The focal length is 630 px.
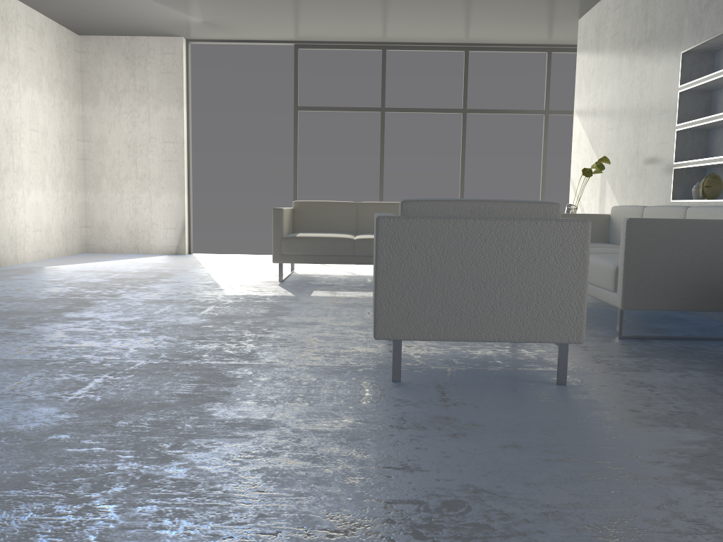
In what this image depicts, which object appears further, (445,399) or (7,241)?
(7,241)

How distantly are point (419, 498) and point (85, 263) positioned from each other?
5.66 metres

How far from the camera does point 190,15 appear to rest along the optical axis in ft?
20.8

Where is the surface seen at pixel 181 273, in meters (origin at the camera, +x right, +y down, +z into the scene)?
(-1.58, 0.02, 5.51)

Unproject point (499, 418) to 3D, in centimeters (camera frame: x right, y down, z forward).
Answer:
(41, 44, 188)

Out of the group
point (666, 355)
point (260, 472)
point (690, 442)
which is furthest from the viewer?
point (666, 355)

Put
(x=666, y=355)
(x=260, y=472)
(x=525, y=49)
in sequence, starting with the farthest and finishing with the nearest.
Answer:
1. (x=525, y=49)
2. (x=666, y=355)
3. (x=260, y=472)

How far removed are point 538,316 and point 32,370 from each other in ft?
6.07

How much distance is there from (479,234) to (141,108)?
20.1 feet

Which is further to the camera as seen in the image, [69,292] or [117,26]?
[117,26]

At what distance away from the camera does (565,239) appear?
2.17m

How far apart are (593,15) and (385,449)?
18.0ft

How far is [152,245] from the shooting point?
7.41 metres

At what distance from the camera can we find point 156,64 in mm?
7187

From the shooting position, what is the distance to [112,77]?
7.21m

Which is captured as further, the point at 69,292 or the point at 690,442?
the point at 69,292

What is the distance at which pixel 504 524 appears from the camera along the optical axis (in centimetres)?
126

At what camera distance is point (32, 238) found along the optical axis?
6.26 metres

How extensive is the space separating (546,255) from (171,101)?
6.10m

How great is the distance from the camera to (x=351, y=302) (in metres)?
4.06

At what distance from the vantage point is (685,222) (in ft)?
9.65

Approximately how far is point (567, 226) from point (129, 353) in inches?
71.0

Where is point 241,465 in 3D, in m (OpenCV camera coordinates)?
(-0.29, 0.47, 1.51)
